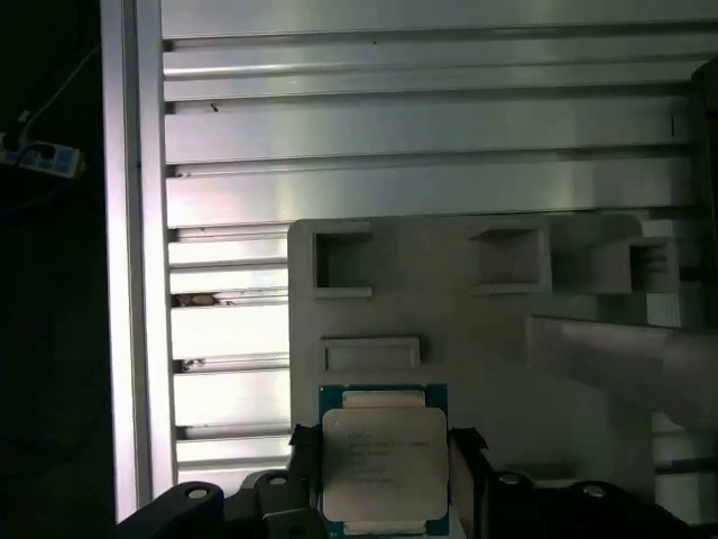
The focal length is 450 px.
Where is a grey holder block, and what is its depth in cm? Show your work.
Position in the image: (383, 353)
Edges: (321, 356), (418, 353)
Size in pixels = √((418 − 321)² + (356 − 353)²) = 97 px
True size ≈ 5.5 cm
Distance from the camera = focal length × true size / size in pixels = 450 × 5.5 / 97 = 25.5 cm
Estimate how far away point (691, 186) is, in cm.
27.9
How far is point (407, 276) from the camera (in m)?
0.27
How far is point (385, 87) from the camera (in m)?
0.28
